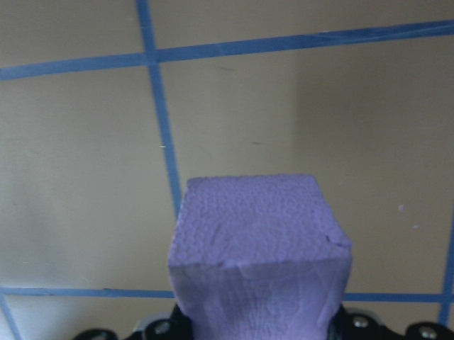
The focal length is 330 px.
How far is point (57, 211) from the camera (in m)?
0.328
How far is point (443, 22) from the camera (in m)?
0.227
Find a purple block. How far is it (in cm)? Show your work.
Location: (260, 258)
Opposite edges: (169, 257), (350, 257)
Size in the image = 350 - 169 = 181 px
True size ≈ 5.7 cm
Depth = focal length * true size / size in the image = 330 * 5.7 / 181 = 10.4 cm
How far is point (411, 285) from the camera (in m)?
0.308
